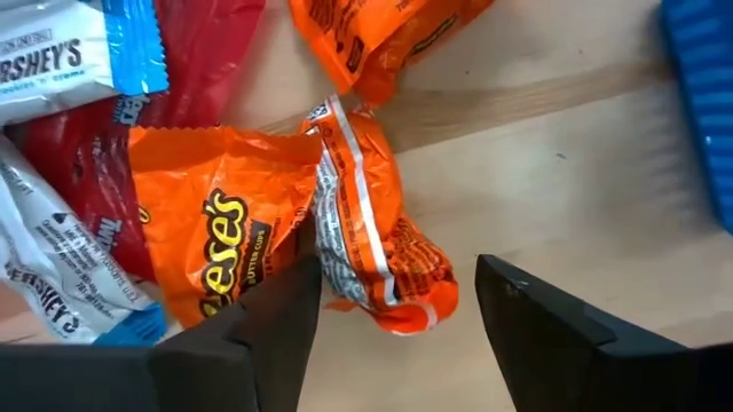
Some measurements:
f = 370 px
A straight line from the orange packet at (367, 223) to the spot at pixel (527, 375) would be 5.0 cm long.
The orange packet at (367, 223) sits 9.5 cm from the camera.
The distance separating the spot at pixel (274, 94) and the spot at pixel (534, 235) is roughly 10.2 cm.
The spot at pixel (499, 56) sits 12.2 cm from the camera.
Along the camera's viewing axis, the spot at pixel (527, 375) is 7.9 cm out.
From the camera's viewpoint, the closer of the spot at pixel (534, 235) and the spot at pixel (148, 69) is the spot at pixel (148, 69).
The segment joining the spot at pixel (635, 248) and the spot at pixel (315, 164) has a length of 11.9 cm.
The 3D distance between the spot at pixel (148, 69) and the spot at pixel (499, 56) comes to 10.7 cm.
